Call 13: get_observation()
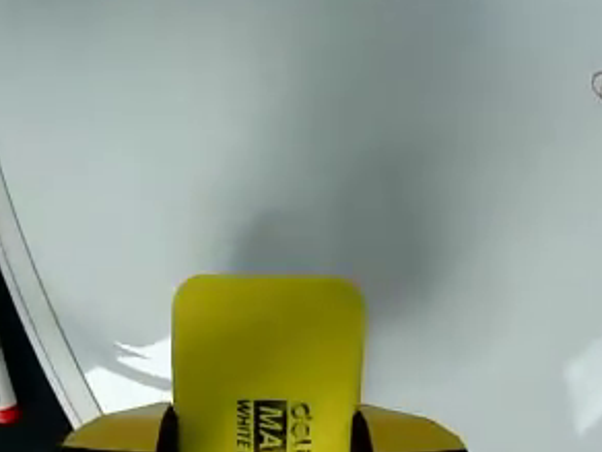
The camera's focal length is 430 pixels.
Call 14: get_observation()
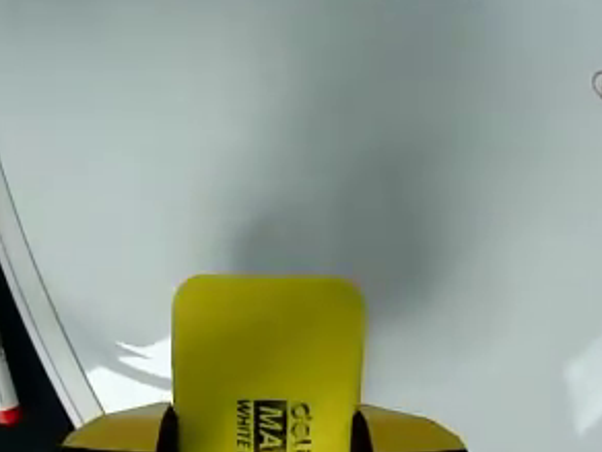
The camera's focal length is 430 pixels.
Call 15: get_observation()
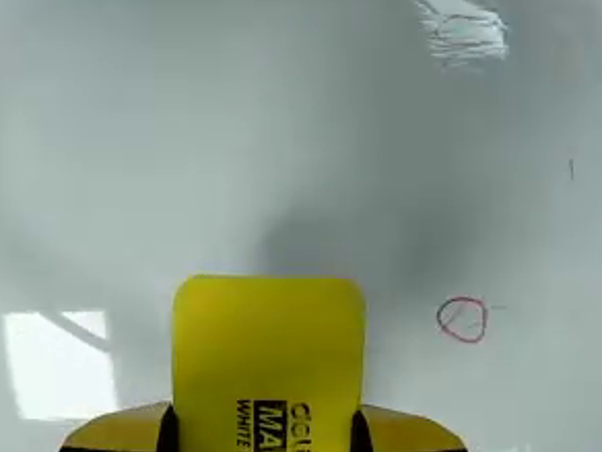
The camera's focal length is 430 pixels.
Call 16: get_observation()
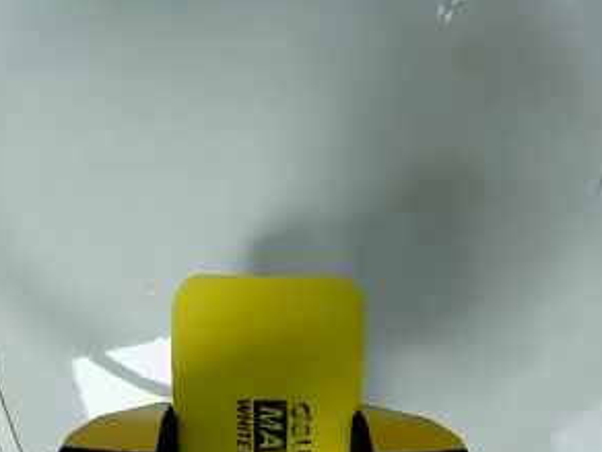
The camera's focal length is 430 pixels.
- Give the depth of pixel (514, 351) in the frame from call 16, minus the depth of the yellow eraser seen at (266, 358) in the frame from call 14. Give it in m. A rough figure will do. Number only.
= 0.09
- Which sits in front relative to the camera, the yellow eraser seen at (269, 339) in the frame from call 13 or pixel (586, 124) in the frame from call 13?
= yellow eraser seen at (269, 339) in the frame from call 13
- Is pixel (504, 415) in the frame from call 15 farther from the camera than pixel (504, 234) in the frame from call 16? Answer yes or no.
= Yes.
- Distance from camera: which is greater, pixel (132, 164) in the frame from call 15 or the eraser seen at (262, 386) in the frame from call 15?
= pixel (132, 164) in the frame from call 15
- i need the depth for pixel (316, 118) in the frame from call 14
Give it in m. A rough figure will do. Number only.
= 0.19
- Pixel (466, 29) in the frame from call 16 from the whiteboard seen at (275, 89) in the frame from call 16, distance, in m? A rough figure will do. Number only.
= 0.11
